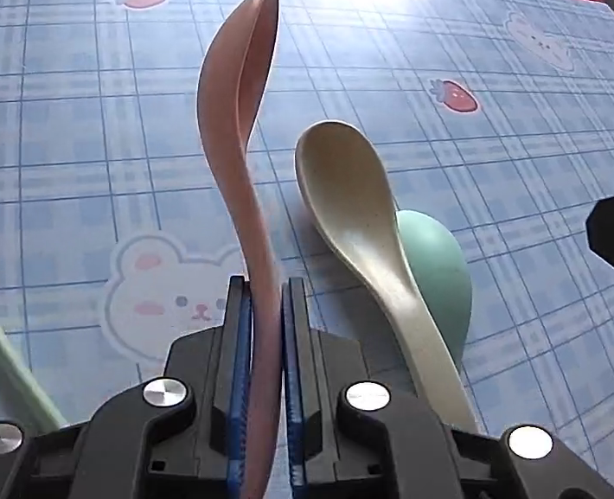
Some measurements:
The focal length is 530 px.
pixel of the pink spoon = <239, 133>
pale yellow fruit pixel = not in the image
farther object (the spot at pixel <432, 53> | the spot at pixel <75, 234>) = spot at pixel <432, 53>
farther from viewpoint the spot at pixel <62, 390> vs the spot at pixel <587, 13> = spot at pixel <587, 13>
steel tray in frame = NO
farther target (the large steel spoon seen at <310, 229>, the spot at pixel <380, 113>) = not found
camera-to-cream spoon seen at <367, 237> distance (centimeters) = 20.0
